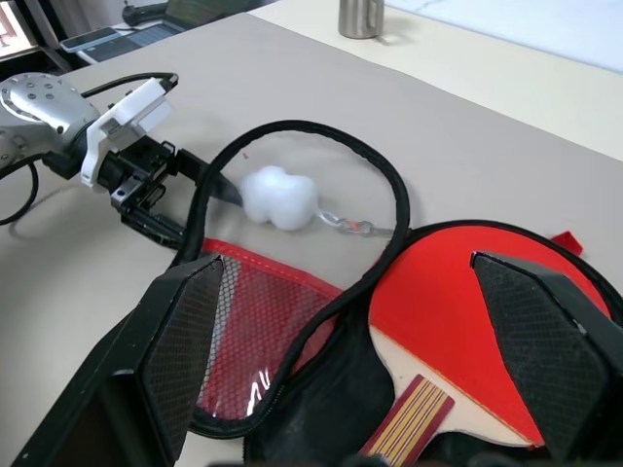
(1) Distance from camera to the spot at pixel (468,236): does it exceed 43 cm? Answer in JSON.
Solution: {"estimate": false}
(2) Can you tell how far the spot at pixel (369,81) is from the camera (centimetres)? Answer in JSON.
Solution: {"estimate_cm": 51.5}
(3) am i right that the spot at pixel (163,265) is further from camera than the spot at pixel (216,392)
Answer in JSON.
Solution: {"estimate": true}
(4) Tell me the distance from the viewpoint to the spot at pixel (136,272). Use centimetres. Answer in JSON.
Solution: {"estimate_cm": 31.1}
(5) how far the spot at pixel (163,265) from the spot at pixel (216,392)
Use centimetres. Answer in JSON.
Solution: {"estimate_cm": 12.4}
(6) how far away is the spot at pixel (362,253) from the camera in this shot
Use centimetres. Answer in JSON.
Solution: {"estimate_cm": 31.5}
